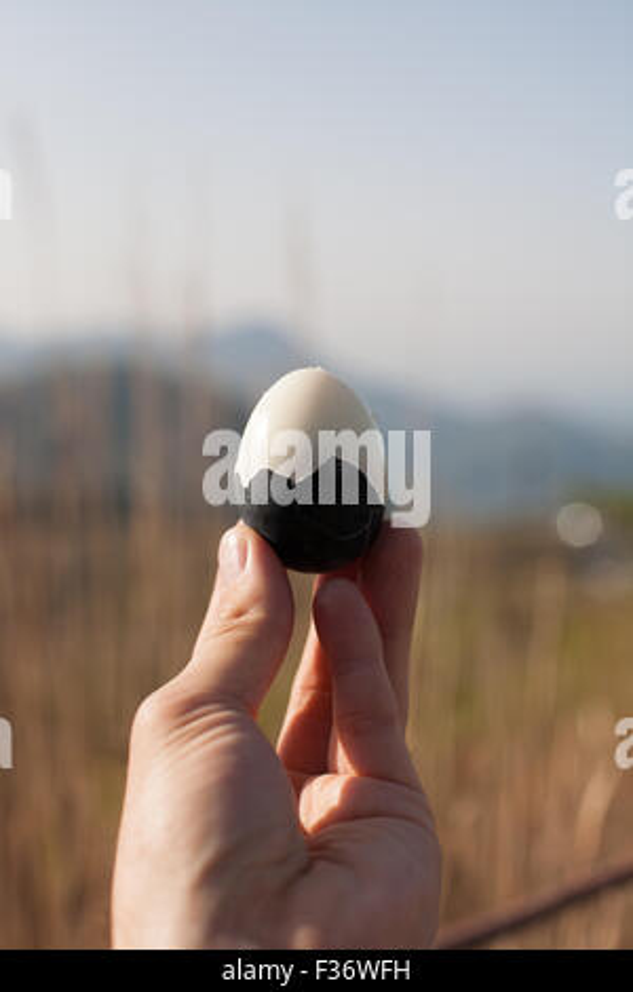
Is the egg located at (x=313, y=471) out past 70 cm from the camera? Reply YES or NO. NO
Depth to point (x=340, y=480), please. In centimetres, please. 40.5 cm
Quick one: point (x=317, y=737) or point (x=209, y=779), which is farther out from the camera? point (x=317, y=737)
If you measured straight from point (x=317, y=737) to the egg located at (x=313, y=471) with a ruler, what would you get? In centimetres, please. 8.6 cm
